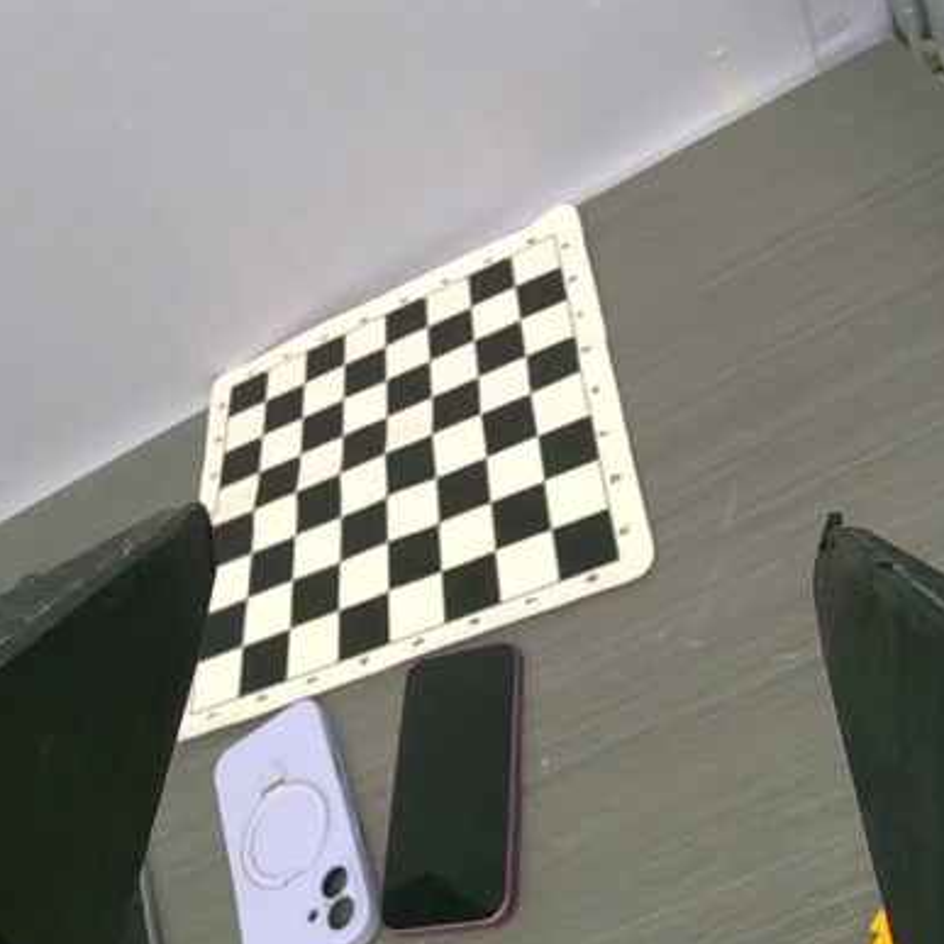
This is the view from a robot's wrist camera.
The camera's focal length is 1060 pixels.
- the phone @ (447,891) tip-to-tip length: 14.1 cm
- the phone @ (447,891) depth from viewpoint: 50.7 cm
